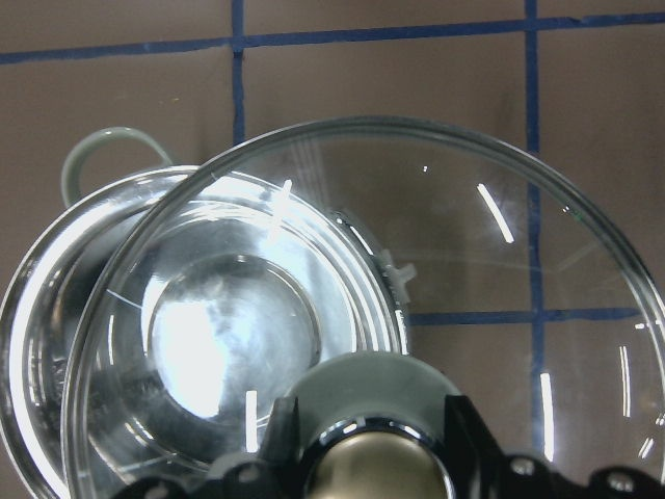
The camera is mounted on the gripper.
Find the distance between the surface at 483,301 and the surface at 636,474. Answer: 30.8 cm
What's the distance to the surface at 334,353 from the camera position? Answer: 29.0 cm
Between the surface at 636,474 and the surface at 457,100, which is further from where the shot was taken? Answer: The surface at 457,100
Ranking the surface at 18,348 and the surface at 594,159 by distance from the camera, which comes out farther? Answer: The surface at 594,159
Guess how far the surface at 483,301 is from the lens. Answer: 40.6 cm
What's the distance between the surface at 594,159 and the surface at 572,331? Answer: 14.5 cm
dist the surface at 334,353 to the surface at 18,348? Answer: 20.2 cm
